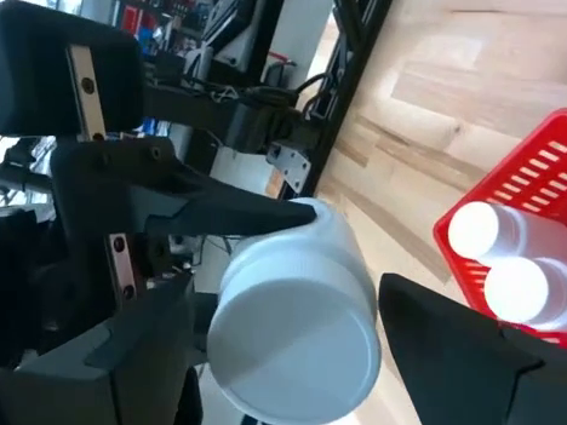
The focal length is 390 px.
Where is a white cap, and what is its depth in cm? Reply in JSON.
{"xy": [485, 235], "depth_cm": 23.4}
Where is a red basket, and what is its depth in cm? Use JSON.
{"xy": [566, 177], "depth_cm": 25.0}
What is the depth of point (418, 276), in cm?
37.1
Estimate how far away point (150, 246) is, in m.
0.175
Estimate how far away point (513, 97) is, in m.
0.314
